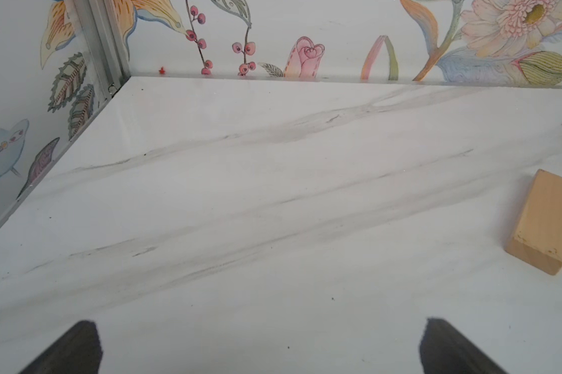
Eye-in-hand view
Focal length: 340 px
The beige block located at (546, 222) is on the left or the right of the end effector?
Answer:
right
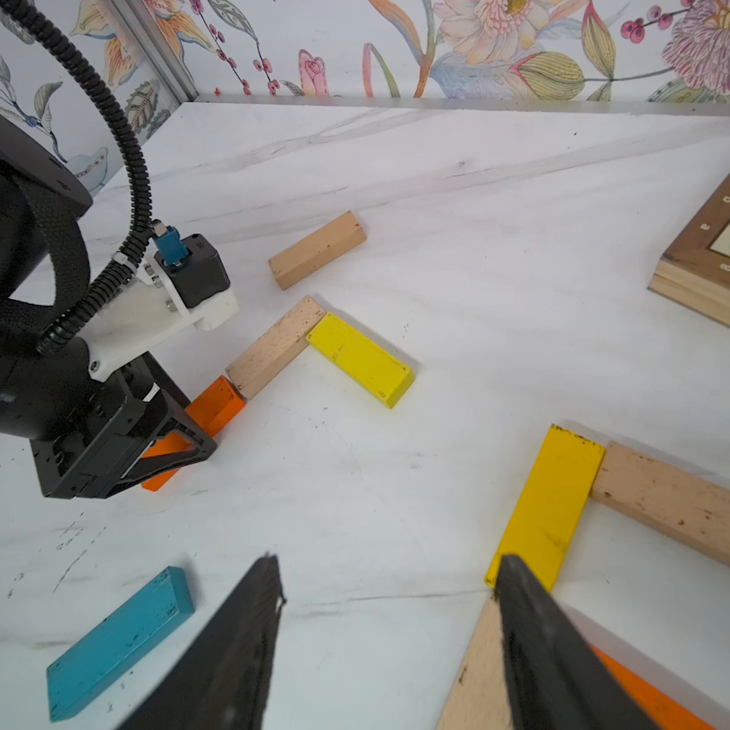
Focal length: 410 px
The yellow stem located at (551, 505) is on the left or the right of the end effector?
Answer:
right
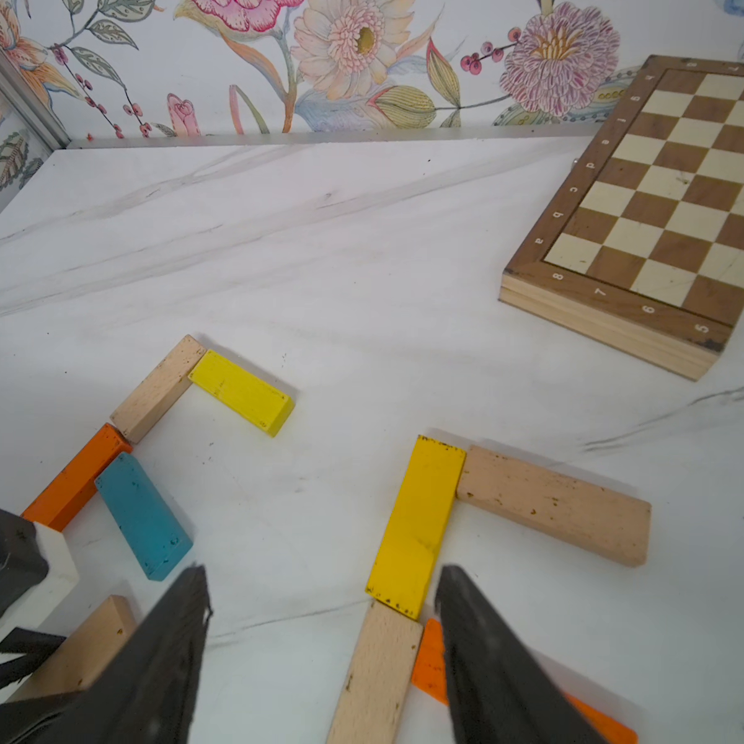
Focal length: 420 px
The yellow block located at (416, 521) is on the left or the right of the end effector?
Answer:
right
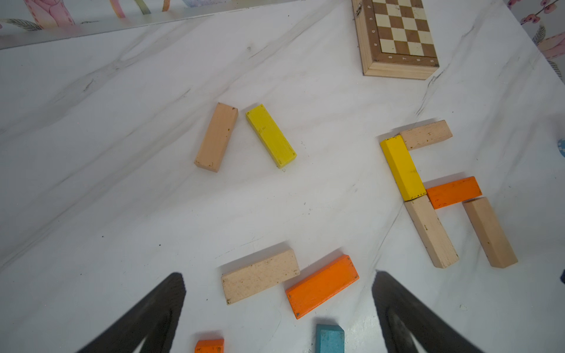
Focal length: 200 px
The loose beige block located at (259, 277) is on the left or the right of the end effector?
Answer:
left
